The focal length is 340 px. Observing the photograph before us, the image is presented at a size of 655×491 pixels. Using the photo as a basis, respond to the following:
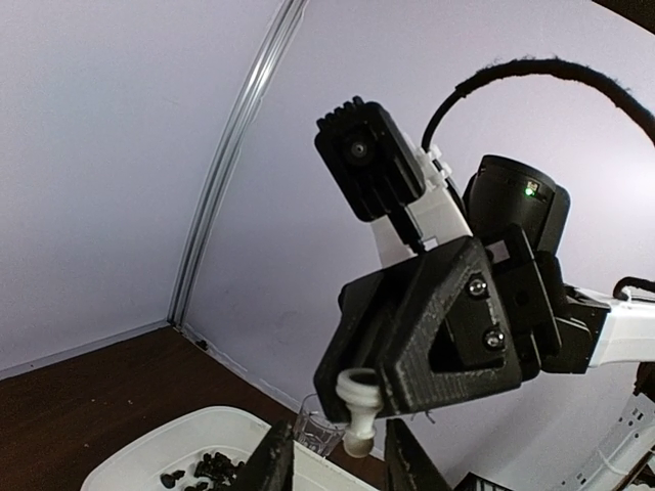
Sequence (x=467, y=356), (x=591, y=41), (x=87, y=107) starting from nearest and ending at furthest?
1. (x=467, y=356)
2. (x=87, y=107)
3. (x=591, y=41)

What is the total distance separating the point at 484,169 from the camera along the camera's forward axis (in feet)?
0.700

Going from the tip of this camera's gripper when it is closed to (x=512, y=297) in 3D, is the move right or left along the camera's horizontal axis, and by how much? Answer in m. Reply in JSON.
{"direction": "right", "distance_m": 0.075}

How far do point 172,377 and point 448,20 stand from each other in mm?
803

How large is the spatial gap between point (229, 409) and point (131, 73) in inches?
19.42

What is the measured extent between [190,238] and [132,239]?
154mm

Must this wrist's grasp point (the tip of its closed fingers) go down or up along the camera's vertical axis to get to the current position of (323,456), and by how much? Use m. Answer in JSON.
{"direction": "down", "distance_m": 0.268}

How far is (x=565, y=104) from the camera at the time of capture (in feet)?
1.469

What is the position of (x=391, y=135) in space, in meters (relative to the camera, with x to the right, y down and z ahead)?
(0.024, -0.052, 0.141)

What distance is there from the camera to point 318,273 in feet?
2.030

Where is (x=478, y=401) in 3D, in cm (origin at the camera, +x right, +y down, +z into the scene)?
(25.1, 25.8, 54.0)

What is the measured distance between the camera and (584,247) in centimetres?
45.6

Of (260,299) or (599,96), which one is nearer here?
(599,96)

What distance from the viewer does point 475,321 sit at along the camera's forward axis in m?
0.121

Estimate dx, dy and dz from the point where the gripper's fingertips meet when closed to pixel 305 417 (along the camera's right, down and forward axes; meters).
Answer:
(-0.048, 0.190, 0.385)

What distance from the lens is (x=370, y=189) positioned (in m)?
0.152

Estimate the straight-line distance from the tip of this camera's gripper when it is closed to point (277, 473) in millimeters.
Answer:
27

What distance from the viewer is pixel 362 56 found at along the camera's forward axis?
566 mm

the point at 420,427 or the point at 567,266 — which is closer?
the point at 567,266

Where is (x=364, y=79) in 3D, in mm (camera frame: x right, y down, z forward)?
(51, -320, 567)

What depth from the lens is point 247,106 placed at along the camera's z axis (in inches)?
24.98

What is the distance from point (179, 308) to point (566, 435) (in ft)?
2.742

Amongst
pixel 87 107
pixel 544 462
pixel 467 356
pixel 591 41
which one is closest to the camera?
pixel 467 356

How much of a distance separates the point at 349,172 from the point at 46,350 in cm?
57.9

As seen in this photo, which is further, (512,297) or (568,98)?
(568,98)

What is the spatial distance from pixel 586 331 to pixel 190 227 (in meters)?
0.684

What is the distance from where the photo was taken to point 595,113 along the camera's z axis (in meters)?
0.430
